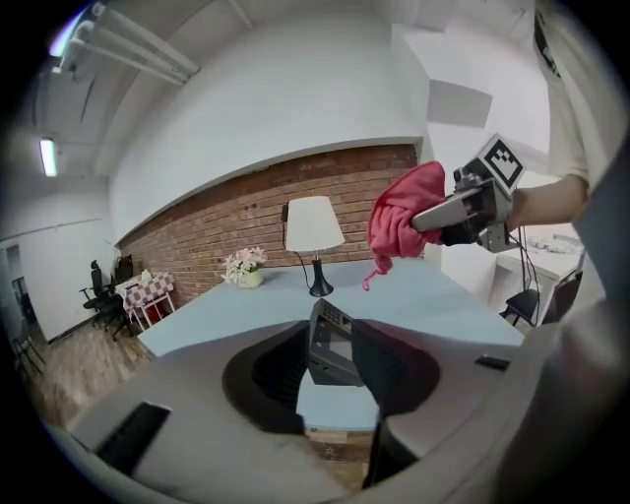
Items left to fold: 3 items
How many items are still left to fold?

There are 3 items left to fold.

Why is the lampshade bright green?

The lampshade isn't green; it's white or cream.

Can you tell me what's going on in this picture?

A wide-angle view over a gripper shows a pale blue table with a lamp and a pot of flowers in front of a brick wall, while another gripper at the right holds up some crumpled pink fabric.

please estimate depth for the cloth at pixel (x=400, y=217)
Roughly is fine.

That's 19 centimeters.

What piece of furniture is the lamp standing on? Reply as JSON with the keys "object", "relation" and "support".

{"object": "lamp", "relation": "on", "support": "table"}

